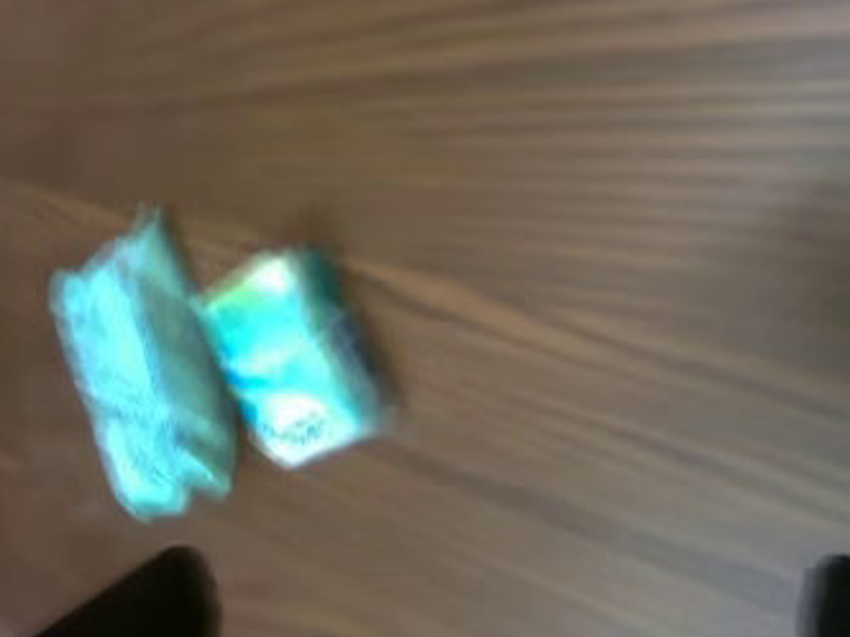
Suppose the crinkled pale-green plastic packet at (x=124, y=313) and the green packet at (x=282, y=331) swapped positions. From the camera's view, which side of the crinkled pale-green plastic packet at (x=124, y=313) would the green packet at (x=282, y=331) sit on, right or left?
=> left
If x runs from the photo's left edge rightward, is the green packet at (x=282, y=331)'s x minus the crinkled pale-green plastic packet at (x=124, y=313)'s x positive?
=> yes
